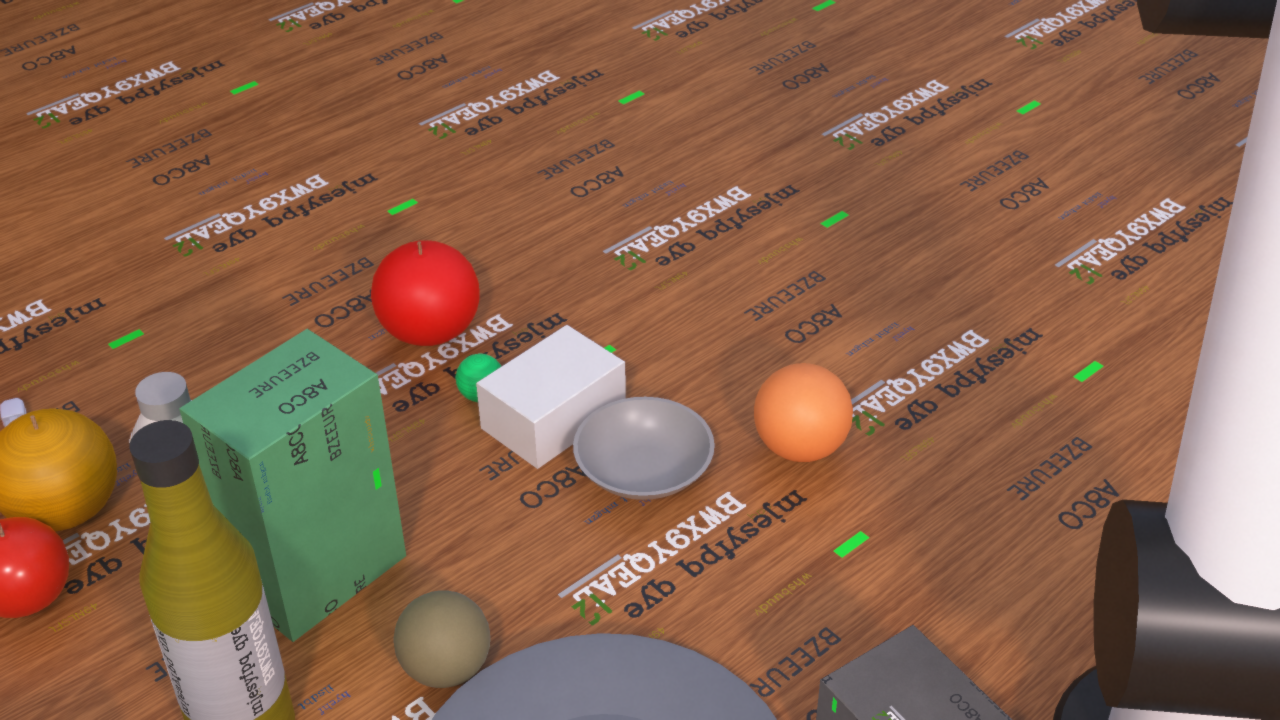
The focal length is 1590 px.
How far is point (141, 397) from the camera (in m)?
0.952
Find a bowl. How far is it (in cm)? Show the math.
Pixel: (643, 447)
Opposite edges: (573, 448), (713, 448)
Apparent size = 713 − 573 = 140 px
Physical size ≈ 9.4 cm
Depth = focal length × physical size ÷ apparent size = 1590 × 9.4 ÷ 140 = 106.8 cm
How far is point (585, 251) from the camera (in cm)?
126.6
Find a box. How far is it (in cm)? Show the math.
Pixel: (549, 394)
Opposite edges: (492, 436), (610, 353)
Apparent size = √((610 − 492)² + (436 − 353)²) = 144 px
Physical size ≈ 10.0 cm
Depth = focal length × physical size ÷ apparent size = 1590 × 10.0 ÷ 144 = 110.4 cm
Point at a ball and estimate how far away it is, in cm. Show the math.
Pixel: (803, 412)
Opposite edges: (768, 447), (837, 378)
Apparent size = √((837 − 768)² + (447 − 378)²) = 98 px
Physical size ≈ 6.5 cm
Depth = focal length × physical size ÷ apparent size = 1590 × 6.5 ÷ 98 = 105.5 cm
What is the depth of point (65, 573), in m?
0.982
